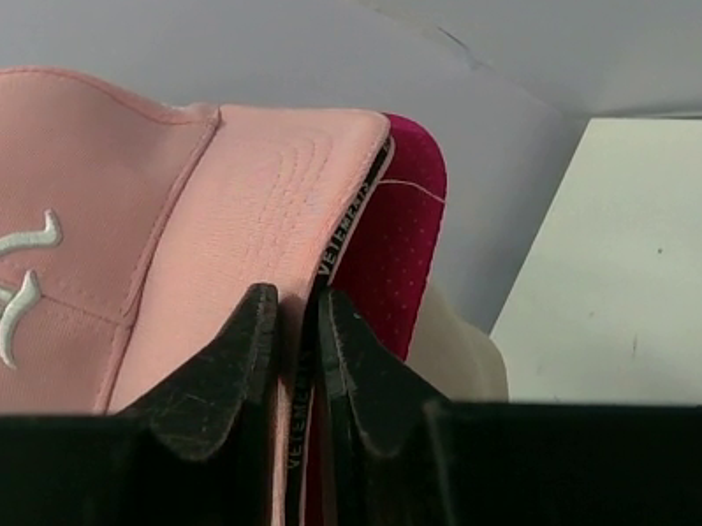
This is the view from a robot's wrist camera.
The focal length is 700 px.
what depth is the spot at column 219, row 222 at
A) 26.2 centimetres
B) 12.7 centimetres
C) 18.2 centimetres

C)

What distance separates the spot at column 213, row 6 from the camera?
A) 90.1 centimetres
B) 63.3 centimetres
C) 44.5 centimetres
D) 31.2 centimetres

B)

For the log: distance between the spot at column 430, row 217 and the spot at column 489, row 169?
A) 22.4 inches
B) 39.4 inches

A)

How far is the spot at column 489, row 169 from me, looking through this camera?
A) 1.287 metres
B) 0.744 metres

B)

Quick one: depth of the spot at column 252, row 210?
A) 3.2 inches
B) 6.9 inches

B)

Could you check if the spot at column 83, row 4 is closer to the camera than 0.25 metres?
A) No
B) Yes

A)

